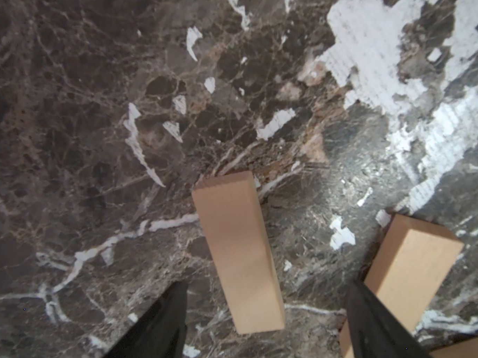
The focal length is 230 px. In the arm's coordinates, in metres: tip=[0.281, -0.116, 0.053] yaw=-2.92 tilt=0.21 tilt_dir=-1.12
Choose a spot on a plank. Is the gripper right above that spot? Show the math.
Plank: at (237, 254)
Spot straight below the gripper: (269, 253)
Offset right in the picture ≈ -0.016 m
Offset up in the picture ≈ 0.000 m
Picture right, in the arm's axes = (cos(yaw), sin(yaw)) = (cos(-2.92), sin(-2.92)) = (-0.976, -0.220)
Picture up, in the arm's axes = (-sin(yaw), cos(yaw)) = (0.220, -0.976)
Move = offset right · picture right + offset up · picture up = -0.016 · (-0.976, -0.220) + 0.000 · (0.220, -0.976) = (0.016, 0.004) m
New position = tip + move = (0.281, -0.116) + (0.016, 0.004) = (0.297, -0.112) m
Distance to move = √(0.016² + 0.004²) = 0.016 m
Lined up (within 0.02 m)? 0.016 < 0.02, so yes
